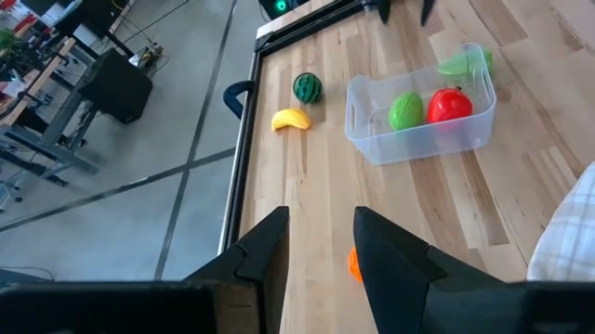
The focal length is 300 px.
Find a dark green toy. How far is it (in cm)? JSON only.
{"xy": [307, 83], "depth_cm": 61.0}
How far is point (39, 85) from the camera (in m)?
2.703
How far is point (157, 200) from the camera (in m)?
2.274
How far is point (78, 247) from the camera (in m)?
2.475
